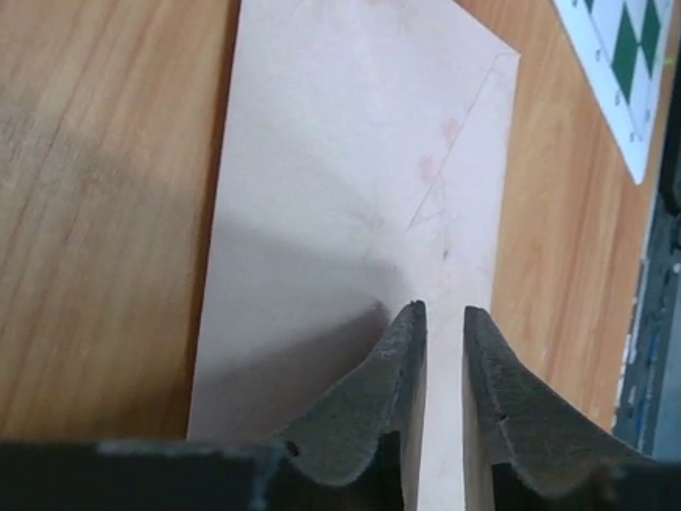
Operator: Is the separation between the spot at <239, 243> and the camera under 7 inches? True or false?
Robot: True
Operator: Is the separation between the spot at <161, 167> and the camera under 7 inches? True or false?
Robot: True
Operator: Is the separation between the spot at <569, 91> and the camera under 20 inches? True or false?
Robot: True
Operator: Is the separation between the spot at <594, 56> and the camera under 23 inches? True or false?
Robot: True
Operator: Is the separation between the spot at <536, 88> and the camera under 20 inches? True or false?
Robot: True
